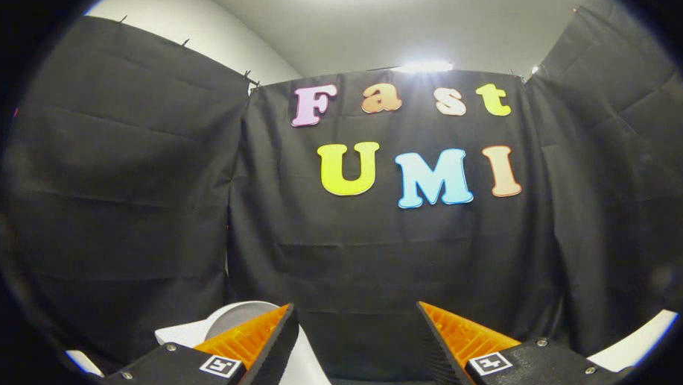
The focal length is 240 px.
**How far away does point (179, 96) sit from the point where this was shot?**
Approx. 1040 mm

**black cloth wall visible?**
Yes

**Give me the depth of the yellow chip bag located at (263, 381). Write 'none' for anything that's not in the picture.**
none

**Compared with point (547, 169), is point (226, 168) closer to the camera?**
No

